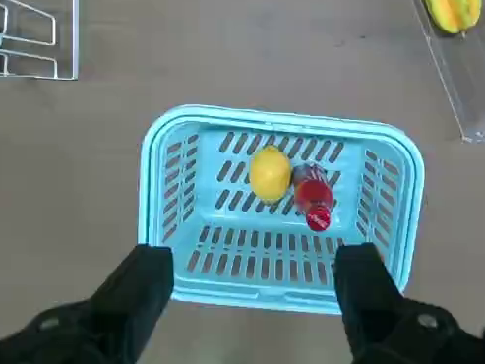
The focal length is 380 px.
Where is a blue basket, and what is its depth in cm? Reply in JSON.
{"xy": [244, 251], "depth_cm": 54.2}
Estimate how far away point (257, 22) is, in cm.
58.2
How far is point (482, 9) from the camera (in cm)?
57.7
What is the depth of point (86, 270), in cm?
63.9
